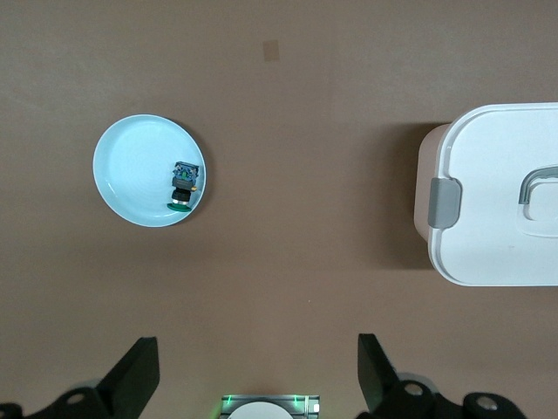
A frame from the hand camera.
From this vantage point, how far off is the spot seen at <183, 185>? (Unit: inches) Roughly is fine. -> 21 inches
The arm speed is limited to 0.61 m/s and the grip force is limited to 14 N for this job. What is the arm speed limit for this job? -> The arm speed limit for this job is 0.61 m/s.
I need to know which is nearer the camera, the spot at <521, 56> or the spot at <91, 334>. -> The spot at <521, 56>
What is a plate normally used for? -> Serving or holding food.
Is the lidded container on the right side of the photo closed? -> Yes, it is closed.
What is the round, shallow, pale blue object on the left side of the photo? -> The round, shallow, pale blue object is a plate.
